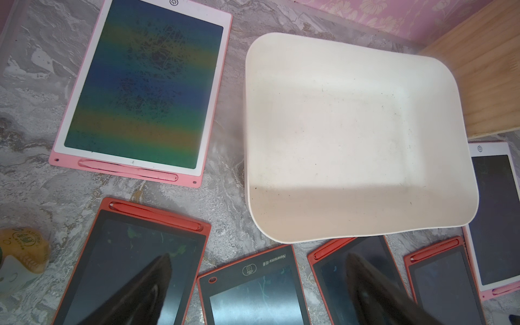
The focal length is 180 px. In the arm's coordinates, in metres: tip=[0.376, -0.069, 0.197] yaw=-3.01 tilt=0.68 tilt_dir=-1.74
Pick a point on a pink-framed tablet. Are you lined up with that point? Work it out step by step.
Pink-framed tablet: at (134, 130)
Spot straight below the gripper: (229, 219)
Offset right in the picture ≈ -0.136 m
Offset up in the picture ≈ 0.118 m
Picture right, in the arm's axes = (cos(yaw), sin(yaw)) = (cos(-3.01), sin(-3.01)) = (-0.991, -0.131)
Picture up, in the arm's axes = (-sin(yaw), cos(yaw)) = (0.131, -0.991)
Move = offset right × picture right + offset up × picture up = -0.136 × (-0.991, -0.131) + 0.118 × (0.131, -0.991) = (0.150, -0.099) m
Target = tip + move = (0.376, -0.069) + (0.150, -0.099) = (0.526, -0.168) m
Distance to move = √(0.150² + (-0.099)²) = 0.180 m
Lined up (within 0.02 m)? 0.180 ≥ 0.02, so no
